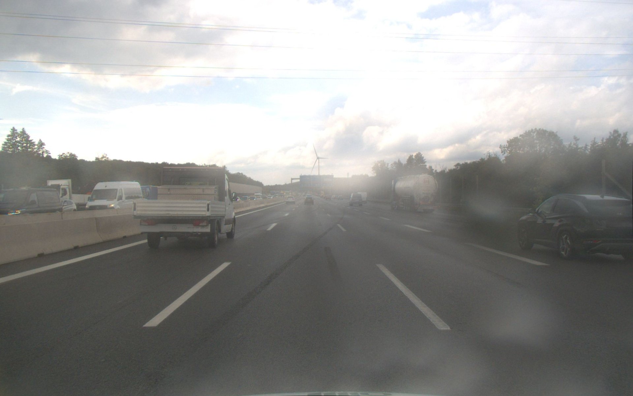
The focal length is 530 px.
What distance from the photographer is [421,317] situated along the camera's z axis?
6.88 meters

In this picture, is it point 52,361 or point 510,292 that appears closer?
point 52,361

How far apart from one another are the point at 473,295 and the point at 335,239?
1070 centimetres

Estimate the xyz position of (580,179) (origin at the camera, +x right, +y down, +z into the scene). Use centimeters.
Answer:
(3837, -213, 7899)

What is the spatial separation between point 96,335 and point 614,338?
18.9ft

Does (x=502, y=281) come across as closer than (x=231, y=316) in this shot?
No

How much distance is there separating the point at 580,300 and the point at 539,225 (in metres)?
7.55

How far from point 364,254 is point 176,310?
779 centimetres

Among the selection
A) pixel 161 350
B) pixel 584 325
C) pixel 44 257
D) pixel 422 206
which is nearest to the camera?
pixel 161 350

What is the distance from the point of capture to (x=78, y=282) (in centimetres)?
937

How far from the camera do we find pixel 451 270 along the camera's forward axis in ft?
37.7

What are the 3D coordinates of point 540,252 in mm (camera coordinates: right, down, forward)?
(6202, 1568, 15083)

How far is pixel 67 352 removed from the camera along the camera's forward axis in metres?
5.28

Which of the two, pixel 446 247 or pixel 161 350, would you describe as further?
pixel 446 247

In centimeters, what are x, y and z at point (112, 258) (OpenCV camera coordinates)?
(-509, 148, 1295)

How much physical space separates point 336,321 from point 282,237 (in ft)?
43.0

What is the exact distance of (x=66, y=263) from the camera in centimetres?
1214

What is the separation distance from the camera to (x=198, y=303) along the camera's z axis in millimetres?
7588

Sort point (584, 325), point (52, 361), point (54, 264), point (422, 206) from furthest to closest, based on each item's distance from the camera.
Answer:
point (422, 206), point (54, 264), point (584, 325), point (52, 361)

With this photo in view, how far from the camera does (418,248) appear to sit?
16096 millimetres

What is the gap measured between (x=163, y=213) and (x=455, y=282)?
694 centimetres

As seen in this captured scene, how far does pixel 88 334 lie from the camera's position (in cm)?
597

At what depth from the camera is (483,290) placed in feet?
29.2
